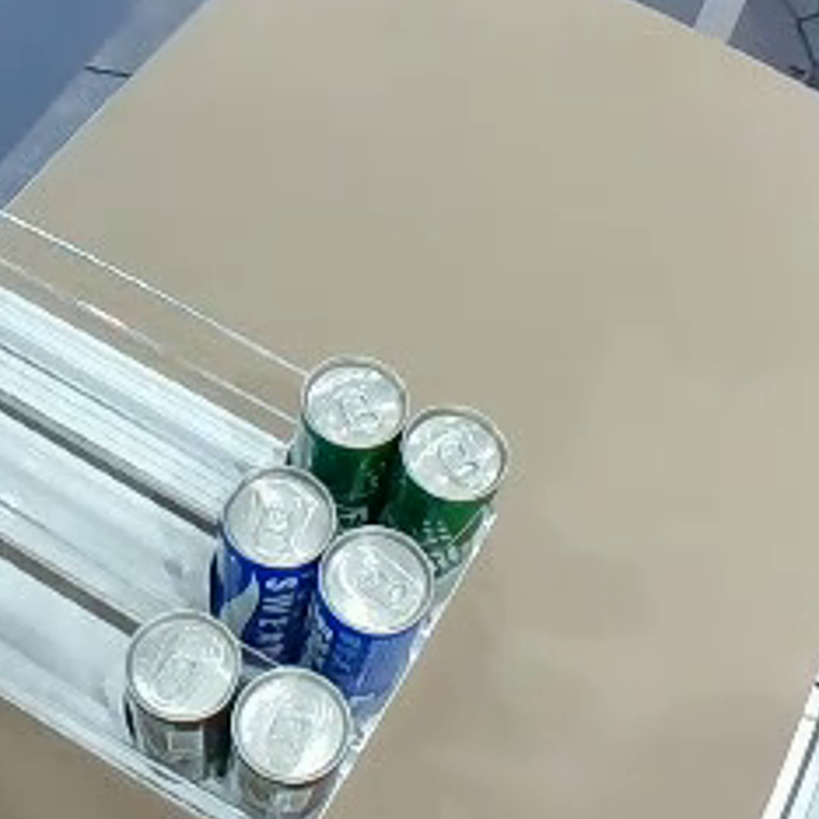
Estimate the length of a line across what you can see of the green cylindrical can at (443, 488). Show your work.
True span: about 4.6 cm
Opposite edges: (400, 468), (489, 509)
Apparent span = sqrt((489 - 400)^2 + (509 - 468)^2) = 98 px
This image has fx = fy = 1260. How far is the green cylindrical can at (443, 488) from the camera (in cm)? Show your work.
Distance = focal length * true span / apparent span = 1260 * 4.6 / 98 = 59.1 cm
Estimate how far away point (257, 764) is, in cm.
53.0
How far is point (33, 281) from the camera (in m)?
0.780
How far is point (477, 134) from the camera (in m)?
0.870
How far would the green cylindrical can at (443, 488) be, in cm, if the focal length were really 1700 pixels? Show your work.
Distance = focal length * true span / apparent span = 1700 * 4.6 / 98 = 79.8 cm
